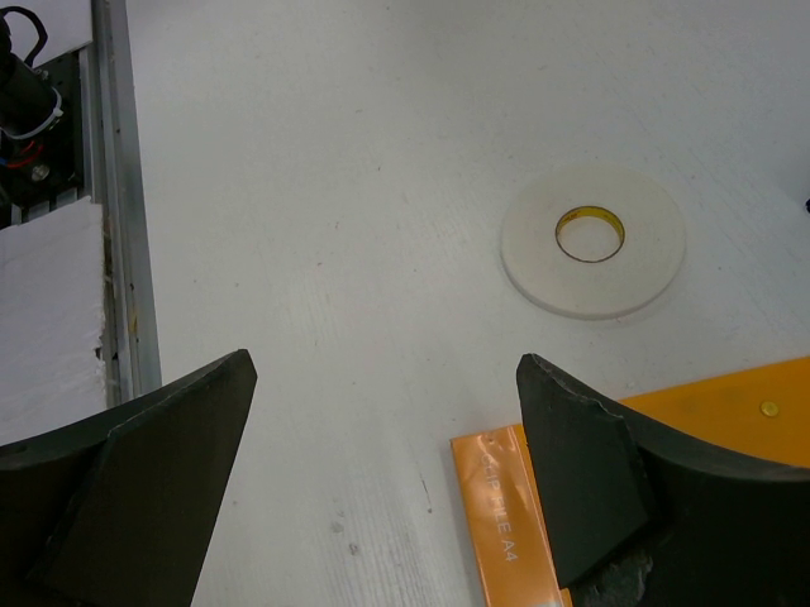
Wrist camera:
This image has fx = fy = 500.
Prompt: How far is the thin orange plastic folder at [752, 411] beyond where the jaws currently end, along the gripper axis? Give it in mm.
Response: 37 millimeters

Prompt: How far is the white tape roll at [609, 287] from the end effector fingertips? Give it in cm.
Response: 20.1 centimeters

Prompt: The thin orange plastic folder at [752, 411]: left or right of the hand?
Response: Right

